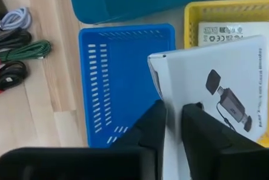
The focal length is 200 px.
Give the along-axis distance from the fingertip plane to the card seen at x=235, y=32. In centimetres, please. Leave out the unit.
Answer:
14.0
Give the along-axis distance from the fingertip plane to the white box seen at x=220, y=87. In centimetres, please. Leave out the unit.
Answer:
2.5
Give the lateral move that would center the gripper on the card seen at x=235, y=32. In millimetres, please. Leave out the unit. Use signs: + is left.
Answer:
-85
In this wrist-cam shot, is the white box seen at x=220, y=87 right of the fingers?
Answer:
yes
